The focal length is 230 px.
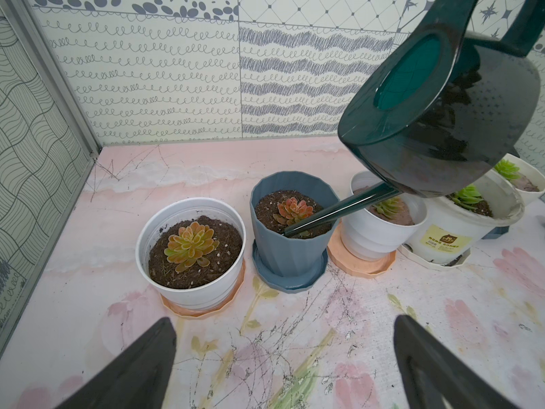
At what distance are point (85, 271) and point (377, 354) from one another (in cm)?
46.5

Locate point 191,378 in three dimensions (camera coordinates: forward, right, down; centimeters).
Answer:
(30.1, -10.2, 20.6)

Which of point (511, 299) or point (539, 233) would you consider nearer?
point (511, 299)

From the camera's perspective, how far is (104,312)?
347mm

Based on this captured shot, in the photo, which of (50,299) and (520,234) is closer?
(50,299)

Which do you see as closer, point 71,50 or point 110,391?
point 110,391

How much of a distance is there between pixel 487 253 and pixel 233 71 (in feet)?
2.266

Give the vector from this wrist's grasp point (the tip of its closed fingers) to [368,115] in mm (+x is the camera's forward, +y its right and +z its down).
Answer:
(115, 86, -128)

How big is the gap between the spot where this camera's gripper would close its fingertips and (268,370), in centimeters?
26.5

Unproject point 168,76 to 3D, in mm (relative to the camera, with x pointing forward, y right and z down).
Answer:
(560, -249, -288)

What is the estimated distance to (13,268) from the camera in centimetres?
40.1

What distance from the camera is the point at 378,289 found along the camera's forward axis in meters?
0.390

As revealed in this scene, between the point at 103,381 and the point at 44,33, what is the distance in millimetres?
675

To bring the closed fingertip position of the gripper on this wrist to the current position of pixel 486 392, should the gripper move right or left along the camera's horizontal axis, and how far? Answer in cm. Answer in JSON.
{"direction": "right", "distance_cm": 5.0}

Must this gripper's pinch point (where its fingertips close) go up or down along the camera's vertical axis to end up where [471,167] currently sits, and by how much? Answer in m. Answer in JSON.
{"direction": "up", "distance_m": 0.082}

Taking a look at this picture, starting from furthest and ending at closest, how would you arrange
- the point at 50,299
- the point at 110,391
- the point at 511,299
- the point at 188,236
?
the point at 511,299, the point at 50,299, the point at 188,236, the point at 110,391

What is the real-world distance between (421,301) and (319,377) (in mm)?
214

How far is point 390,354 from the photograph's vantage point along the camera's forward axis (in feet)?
1.068

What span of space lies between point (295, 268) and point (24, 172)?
1.667ft

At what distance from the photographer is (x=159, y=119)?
2.050ft

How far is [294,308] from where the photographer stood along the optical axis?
1.188 feet

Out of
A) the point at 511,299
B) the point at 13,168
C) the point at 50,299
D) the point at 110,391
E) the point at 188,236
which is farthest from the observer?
the point at 13,168

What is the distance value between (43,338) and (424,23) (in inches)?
21.66

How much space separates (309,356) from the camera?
0.321m

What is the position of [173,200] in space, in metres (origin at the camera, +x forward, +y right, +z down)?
(0.500, -0.209, -0.008)

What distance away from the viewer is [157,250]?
0.312m

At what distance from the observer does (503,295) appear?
0.392m
